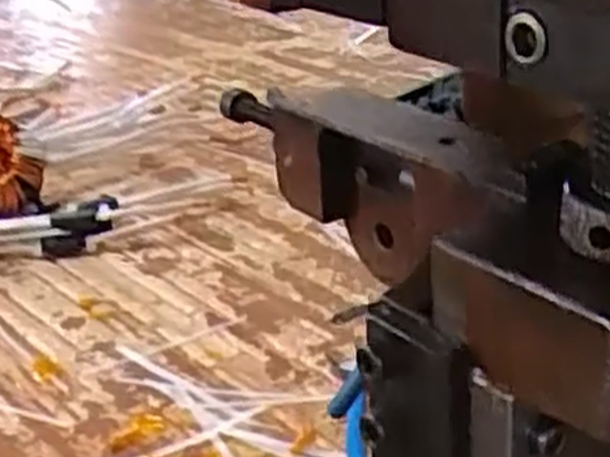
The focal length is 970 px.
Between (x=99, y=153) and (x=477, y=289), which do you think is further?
(x=99, y=153)

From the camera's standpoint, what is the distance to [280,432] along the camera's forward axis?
0.568 metres

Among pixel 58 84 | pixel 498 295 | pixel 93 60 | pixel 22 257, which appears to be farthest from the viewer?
pixel 93 60

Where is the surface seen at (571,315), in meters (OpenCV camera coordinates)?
(0.055, 0.018, 0.194)

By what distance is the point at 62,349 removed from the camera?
0.675 metres

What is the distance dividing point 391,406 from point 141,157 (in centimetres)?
74.5

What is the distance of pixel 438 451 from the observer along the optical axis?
0.797 feet

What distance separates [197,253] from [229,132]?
0.239 m

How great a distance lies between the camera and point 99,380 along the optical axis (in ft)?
2.072

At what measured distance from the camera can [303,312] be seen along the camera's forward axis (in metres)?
0.692

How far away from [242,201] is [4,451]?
1.117 feet

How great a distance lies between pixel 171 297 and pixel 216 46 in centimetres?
63.9

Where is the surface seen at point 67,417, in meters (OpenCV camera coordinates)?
(-0.135, 0.111, 0.603)

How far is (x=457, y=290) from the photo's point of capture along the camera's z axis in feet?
0.732

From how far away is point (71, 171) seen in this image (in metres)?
0.932

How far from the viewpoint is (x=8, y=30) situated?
143.0cm

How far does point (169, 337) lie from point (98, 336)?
0.045m

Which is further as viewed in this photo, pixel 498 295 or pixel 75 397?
pixel 75 397

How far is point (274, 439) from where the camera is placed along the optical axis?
1.848 feet

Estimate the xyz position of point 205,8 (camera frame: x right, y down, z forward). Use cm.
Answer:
(-13.7, -31.7, 145.9)

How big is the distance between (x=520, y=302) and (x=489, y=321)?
0.49 inches

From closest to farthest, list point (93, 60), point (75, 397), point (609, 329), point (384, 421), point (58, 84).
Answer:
1. point (609, 329)
2. point (384, 421)
3. point (75, 397)
4. point (58, 84)
5. point (93, 60)
